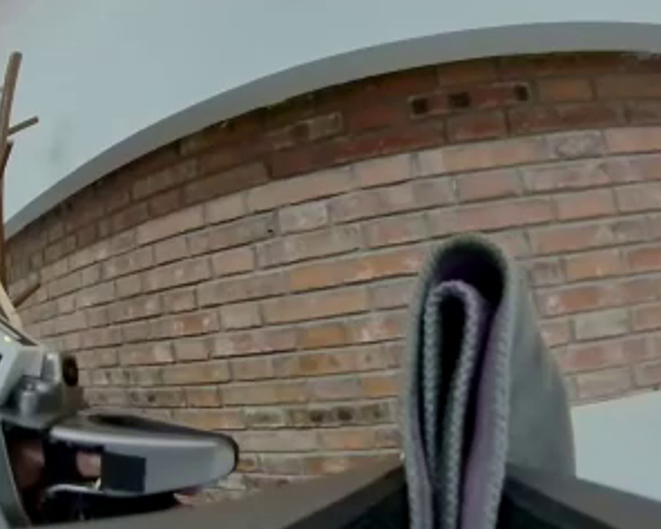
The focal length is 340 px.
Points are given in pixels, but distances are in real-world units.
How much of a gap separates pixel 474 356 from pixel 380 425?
654 millimetres

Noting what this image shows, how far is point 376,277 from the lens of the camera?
2.138ft

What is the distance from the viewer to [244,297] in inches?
30.27

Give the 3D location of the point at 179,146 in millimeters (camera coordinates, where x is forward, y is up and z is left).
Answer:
(840, 287, 378)

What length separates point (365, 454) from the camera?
0.672 m

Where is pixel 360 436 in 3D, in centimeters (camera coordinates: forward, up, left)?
(67.4, -36.5, -4.9)

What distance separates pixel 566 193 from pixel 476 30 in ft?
1.071

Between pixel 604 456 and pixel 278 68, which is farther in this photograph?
pixel 278 68

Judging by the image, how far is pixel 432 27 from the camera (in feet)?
1.528

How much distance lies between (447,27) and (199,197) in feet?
2.059

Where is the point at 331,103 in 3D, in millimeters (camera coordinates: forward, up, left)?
(684, 330, 10)

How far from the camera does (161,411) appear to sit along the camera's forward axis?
896 millimetres

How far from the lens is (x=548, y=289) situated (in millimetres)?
526

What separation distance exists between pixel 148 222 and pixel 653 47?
118.4 centimetres

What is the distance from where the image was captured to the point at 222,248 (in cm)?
78.9

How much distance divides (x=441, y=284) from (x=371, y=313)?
571 mm

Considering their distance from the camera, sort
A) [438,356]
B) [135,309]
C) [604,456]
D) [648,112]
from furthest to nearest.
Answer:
[135,309]
[648,112]
[604,456]
[438,356]

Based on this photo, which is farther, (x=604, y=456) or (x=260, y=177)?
(x=260, y=177)

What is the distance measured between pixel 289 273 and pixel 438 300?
641mm

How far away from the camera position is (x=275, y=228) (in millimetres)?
734

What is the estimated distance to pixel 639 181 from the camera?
453mm

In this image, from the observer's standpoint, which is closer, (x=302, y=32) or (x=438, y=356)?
(x=438, y=356)

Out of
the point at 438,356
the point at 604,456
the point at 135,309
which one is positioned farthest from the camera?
the point at 135,309
